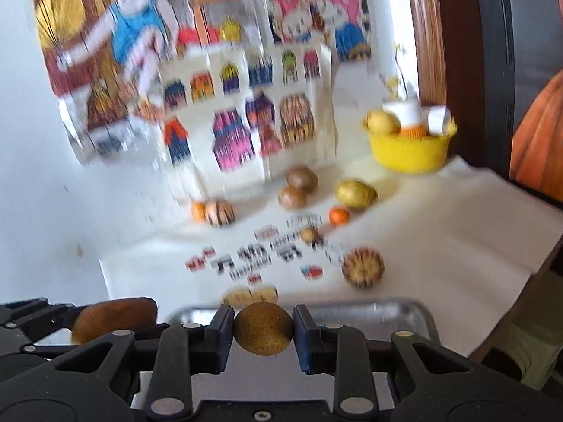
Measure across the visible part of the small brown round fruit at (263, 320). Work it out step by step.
Real size ≈ 2.3 cm
Edge pixels: (263, 302), (263, 356)
Size in pixels = 356 - 302 = 54 px
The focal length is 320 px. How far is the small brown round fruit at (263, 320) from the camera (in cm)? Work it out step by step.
Distance = focal length × real size / size in pixels = 320 × 2.3 / 54 = 13.6 cm
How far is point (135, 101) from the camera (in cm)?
47.4
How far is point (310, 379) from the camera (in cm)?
29.7
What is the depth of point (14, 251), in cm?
46.9
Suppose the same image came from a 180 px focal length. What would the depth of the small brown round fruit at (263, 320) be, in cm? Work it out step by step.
Distance = focal length × real size / size in pixels = 180 × 2.3 / 54 = 7.7 cm
